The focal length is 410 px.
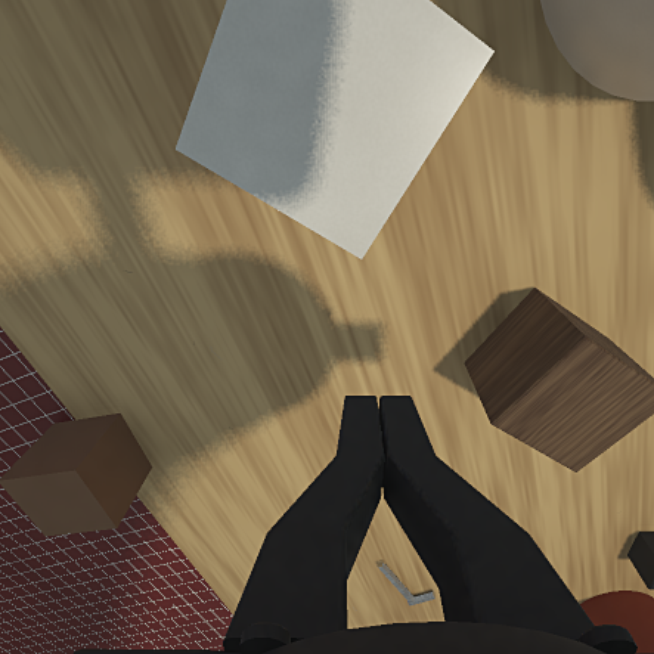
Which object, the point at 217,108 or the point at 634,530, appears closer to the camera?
the point at 217,108

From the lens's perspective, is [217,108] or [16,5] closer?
[217,108]

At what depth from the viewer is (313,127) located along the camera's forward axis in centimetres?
8.6

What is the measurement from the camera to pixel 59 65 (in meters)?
0.12

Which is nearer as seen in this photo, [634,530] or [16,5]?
[16,5]

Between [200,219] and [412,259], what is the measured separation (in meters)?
0.07

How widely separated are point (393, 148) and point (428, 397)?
11.2 cm

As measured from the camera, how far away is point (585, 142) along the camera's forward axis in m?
0.12

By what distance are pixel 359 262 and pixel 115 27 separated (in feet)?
0.32

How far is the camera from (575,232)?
0.449 ft

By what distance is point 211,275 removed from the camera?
0.15m

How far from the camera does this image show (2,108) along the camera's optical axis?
5.18 inches

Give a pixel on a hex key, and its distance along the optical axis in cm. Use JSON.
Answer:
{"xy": [403, 588], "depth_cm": 22.9}

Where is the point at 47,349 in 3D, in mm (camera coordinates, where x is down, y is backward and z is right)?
(9, -172, -115)

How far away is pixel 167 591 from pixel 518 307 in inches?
10.29

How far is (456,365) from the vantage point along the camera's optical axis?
0.16 meters

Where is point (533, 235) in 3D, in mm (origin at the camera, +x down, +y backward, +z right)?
(-31, -138, 70)

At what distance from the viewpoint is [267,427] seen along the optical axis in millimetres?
184

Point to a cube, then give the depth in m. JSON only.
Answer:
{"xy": [78, 476], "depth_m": 0.156}

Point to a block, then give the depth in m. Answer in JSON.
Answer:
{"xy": [561, 383], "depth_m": 0.119}
